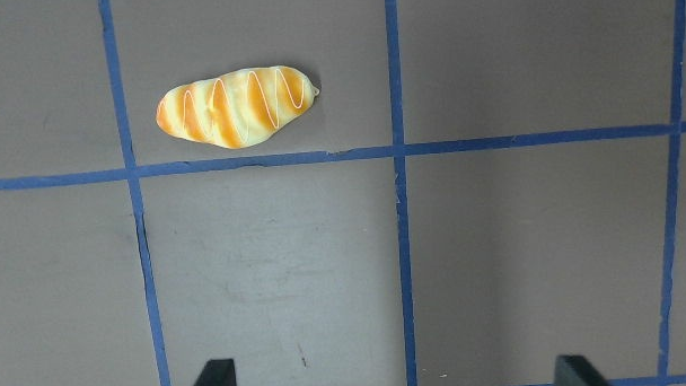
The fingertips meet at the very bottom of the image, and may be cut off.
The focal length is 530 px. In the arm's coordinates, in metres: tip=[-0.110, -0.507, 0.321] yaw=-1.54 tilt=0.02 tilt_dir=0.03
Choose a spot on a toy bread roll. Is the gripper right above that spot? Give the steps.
Toy bread roll: at (234, 110)
Spot straight below the gripper: (379, 216)
Offset right in the picture: about -0.116 m
Offset up in the picture: about 0.094 m
Picture right, in the arm's axes = (cos(yaw), sin(yaw)) = (cos(-1.54), sin(-1.54)) = (0.031, -1.000)
Picture up, in the arm's axes = (-sin(yaw), cos(yaw)) = (1.000, 0.031)
Move = offset right * picture right + offset up * picture up = -0.116 * (0.031, -1.000) + 0.094 * (1.000, 0.031) = (0.090, 0.119) m
Target = tip + move = (-0.110, -0.507) + (0.090, 0.119) = (-0.020, -0.388) m
Distance to move = sqrt(0.090^2 + 0.119^2) = 0.149 m
Lined up (within 0.02 m)? 0.149 >= 0.02, so no
